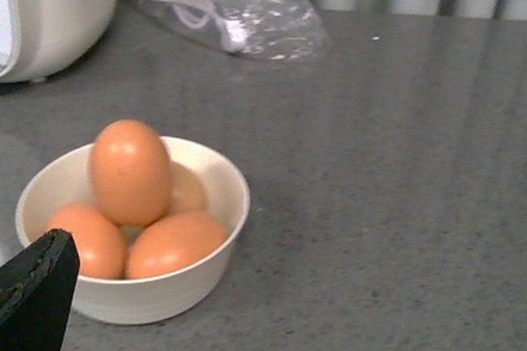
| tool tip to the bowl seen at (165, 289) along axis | 111 millimeters. |
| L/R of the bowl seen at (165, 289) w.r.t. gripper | Left. |
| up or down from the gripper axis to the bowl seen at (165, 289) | Down. |
